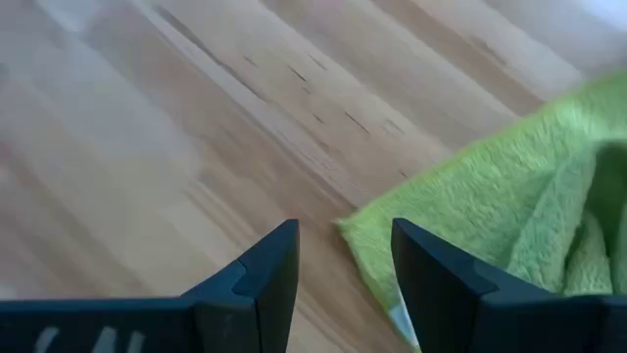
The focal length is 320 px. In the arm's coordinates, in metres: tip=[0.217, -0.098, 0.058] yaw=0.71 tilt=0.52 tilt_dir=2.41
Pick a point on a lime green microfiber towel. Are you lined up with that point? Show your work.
Lime green microfiber towel: pixel (521, 201)
Where the gripper would land: (343, 230)
Gap right in the image ≈ 0.097 m
Gap up in the image ≈ 0.017 m
Image right, in the arm's axes = (cos(yaw), sin(yaw)) = (cos(0.71), sin(0.71)) = (0.758, 0.652)
Image up, in the arm's axes = (-sin(yaw), cos(yaw)) = (-0.652, 0.758)
Move = gap right · image right + gap up · image up = 0.097 · (0.758, 0.652) + 0.017 · (-0.652, 0.758) = (0.062, 0.076) m
Goal = tip + move = (0.217, -0.098) + (0.062, 0.076) = (0.279, -0.022) m
Distance to move = √(0.062² + 0.076²) = 0.098 m
Lined up (within 0.02 m)? 0.098 ≥ 0.02, so no
